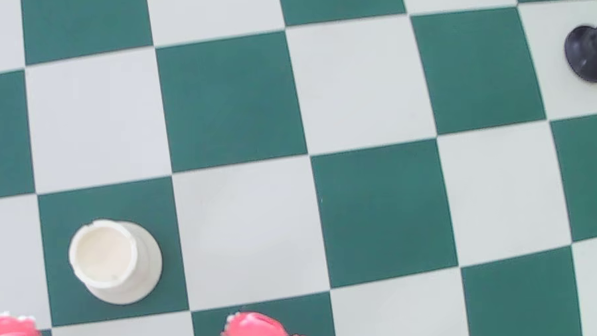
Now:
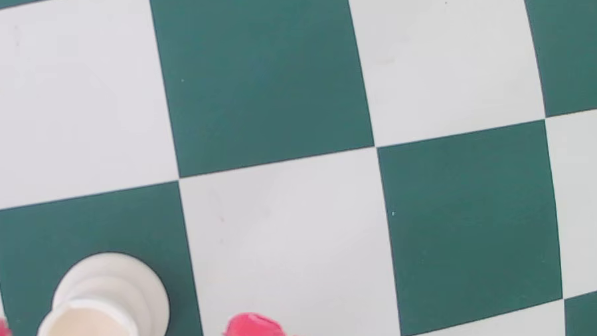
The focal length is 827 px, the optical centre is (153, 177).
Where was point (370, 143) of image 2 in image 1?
[306, 152]
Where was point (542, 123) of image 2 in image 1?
[434, 140]
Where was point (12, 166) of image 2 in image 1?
[58, 164]
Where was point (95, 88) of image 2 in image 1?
[118, 114]
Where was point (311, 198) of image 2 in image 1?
[264, 189]
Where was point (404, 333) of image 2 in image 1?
[333, 285]
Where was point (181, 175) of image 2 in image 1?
[173, 171]
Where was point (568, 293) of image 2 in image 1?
[462, 262]
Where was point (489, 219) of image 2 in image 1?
[394, 207]
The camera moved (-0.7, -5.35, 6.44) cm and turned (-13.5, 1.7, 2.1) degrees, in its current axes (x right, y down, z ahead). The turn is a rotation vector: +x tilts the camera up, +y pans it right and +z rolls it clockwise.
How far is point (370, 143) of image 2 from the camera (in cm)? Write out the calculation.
In image 1: (306, 152)
Lens distortion: too large to triangulate
Depth by eye: about 15.1 cm
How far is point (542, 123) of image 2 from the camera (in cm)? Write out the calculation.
In image 1: (434, 140)
Lens distortion: too large to triangulate
Depth by eye: about 14.8 cm
